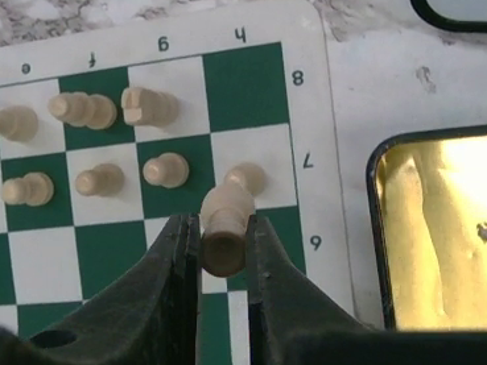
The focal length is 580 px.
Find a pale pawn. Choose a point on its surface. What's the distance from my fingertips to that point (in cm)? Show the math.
Where the fingertips would meet: pixel (225, 228), depth ≈ 14.9 cm
Pale pawn: pixel (27, 190), depth ≈ 26.5 cm
Ahead = object depth - fingertip depth = 26.5 - 14.9 = 11.6 cm
Right of the fingertips ≈ -9.6 cm
Down from the fingertips ≈ -0.3 cm
Total distance = sqrt(ahead^2 + right^2 + down^2) = sqrt(11.6^2 + (-9.6)^2 + (-0.3)^2) = 15.1 cm
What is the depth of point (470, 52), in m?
0.243
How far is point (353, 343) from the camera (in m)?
0.033
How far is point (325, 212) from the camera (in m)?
0.256
